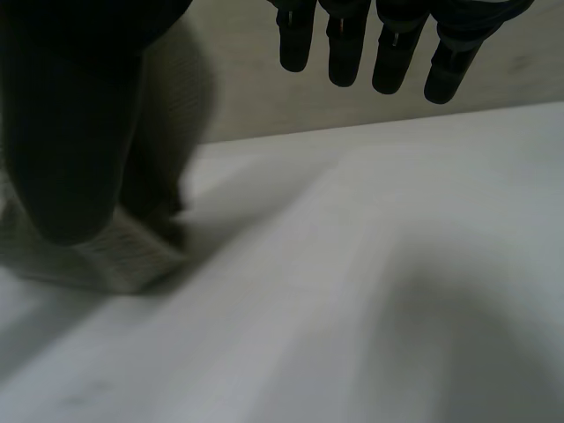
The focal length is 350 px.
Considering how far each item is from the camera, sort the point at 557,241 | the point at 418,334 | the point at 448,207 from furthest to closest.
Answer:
the point at 448,207, the point at 557,241, the point at 418,334

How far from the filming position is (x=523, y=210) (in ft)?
0.947

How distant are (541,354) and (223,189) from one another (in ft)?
1.404

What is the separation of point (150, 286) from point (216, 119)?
69.2 centimetres

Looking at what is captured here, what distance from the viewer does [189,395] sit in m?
0.198

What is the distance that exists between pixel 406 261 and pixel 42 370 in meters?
0.278

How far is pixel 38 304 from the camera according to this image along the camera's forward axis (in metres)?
0.326

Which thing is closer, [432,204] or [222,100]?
[432,204]

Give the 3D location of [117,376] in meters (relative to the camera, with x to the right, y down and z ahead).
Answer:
(-0.105, 0.110, 0.225)

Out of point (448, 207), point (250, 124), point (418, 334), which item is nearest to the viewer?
point (418, 334)

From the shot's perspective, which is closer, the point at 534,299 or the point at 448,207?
the point at 534,299

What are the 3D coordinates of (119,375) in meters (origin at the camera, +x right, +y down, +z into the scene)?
(-0.104, 0.109, 0.225)

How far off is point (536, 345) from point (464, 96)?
56.9cm

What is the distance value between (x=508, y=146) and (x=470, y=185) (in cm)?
12.7

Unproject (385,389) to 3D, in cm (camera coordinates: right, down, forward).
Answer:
(5.4, 9.1, 17.3)

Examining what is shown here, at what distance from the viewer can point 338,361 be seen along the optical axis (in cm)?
19.6

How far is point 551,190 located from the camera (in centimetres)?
30.6

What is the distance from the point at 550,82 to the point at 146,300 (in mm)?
680

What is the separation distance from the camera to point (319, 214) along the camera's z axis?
14.59 inches

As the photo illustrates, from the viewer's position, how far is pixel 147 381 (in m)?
0.215

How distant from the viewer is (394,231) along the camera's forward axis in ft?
1.000

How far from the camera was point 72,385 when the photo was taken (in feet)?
0.744

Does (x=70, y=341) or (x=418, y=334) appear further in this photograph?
(x=70, y=341)
